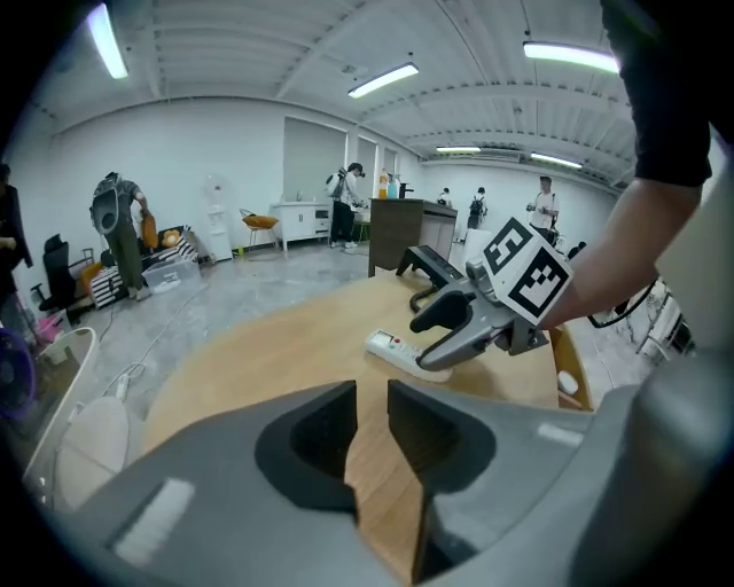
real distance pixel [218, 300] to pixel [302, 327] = 57.1 inches.
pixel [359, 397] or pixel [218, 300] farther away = Pixel [218, 300].
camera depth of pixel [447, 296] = 9.1 inches.
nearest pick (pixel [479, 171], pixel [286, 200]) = Pixel [286, 200].
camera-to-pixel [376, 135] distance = 139.5 inches.
